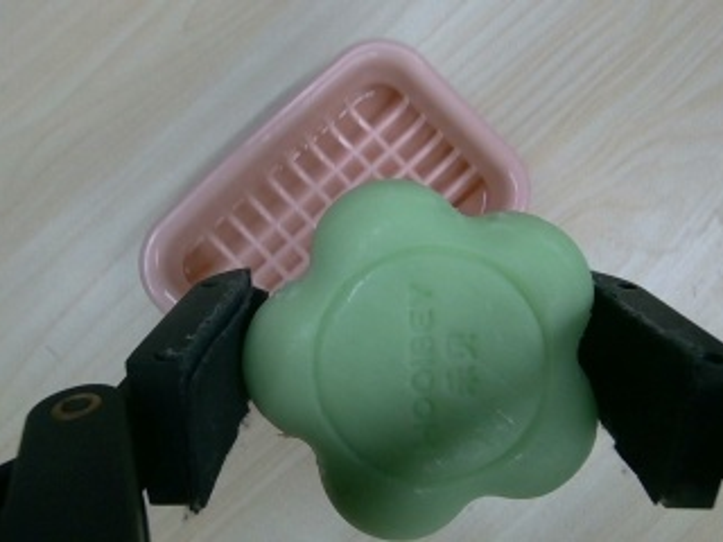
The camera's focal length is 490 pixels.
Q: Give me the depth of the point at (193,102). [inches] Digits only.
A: 7.8
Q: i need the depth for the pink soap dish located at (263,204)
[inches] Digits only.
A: 7.1
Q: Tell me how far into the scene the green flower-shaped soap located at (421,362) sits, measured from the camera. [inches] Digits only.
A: 3.1
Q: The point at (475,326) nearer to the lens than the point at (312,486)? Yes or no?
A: yes
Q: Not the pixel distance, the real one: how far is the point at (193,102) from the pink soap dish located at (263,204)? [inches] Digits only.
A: 2.3
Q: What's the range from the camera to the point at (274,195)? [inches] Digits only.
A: 7.1
